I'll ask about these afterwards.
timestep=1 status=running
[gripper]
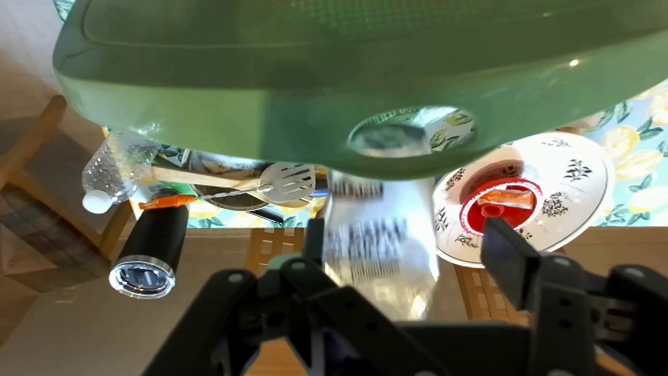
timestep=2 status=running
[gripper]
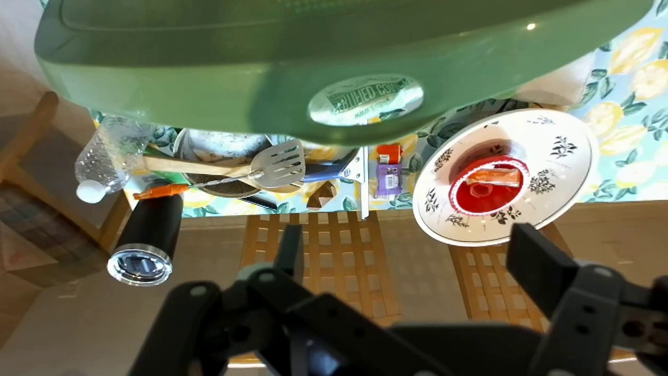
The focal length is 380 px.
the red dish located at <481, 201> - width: 14.6 cm
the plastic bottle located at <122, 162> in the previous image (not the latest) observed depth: 50.4 cm
